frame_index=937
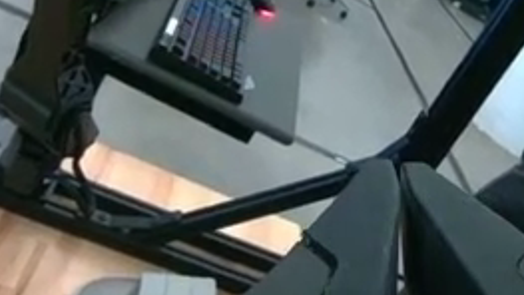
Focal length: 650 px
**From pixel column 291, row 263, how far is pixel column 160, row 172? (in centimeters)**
Approximately 82.3 cm.

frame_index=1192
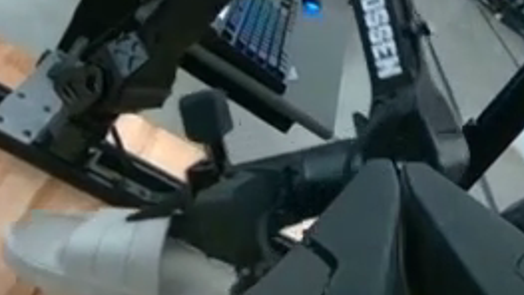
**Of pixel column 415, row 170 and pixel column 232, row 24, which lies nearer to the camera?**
Pixel column 415, row 170.

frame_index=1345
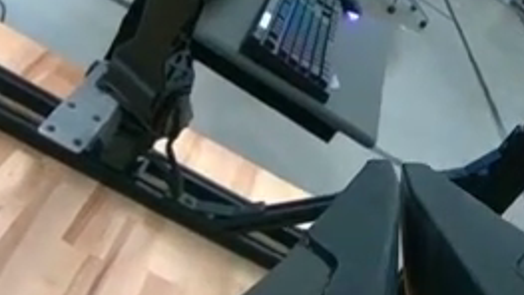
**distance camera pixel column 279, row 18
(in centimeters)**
Approximately 111.1 cm.

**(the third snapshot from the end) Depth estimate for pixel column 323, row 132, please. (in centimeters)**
Approximately 321.2 cm.

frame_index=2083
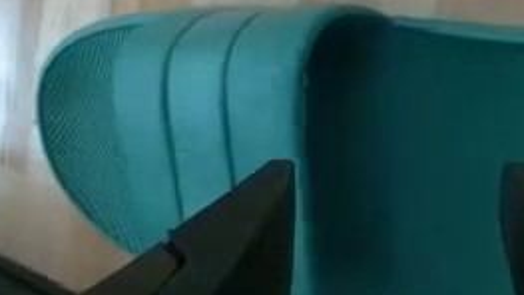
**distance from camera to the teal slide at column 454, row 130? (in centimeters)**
Approximately 17.7 cm.

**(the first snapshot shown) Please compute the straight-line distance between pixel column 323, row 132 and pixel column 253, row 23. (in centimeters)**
Approximately 192.6 cm.

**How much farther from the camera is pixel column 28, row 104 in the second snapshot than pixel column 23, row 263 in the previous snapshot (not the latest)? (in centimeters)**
13.5 cm.

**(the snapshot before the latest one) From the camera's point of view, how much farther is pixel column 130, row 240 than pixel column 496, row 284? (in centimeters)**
Approximately 62.4 cm.

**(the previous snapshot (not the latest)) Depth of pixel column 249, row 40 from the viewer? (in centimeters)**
Approximately 99.4 cm.

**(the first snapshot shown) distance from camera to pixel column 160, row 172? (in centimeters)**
Approximately 88.3 cm.

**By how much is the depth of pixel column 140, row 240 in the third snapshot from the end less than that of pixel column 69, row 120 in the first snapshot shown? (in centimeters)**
13.2 cm.

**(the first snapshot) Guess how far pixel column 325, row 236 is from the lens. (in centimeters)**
Approximately 7.6 cm.

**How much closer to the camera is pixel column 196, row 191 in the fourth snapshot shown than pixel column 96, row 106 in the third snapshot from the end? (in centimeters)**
49.0 cm.

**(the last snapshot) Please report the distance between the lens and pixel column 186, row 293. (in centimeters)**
Approximately 6.5 cm.

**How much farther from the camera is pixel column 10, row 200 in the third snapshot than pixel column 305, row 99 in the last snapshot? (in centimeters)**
48.9 cm.

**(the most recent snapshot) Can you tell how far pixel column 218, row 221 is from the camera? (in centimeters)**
Approximately 8.2 cm.

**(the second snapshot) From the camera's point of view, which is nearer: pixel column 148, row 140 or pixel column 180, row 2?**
Pixel column 180, row 2.

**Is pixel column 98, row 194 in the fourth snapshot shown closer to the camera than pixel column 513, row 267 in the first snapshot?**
No.

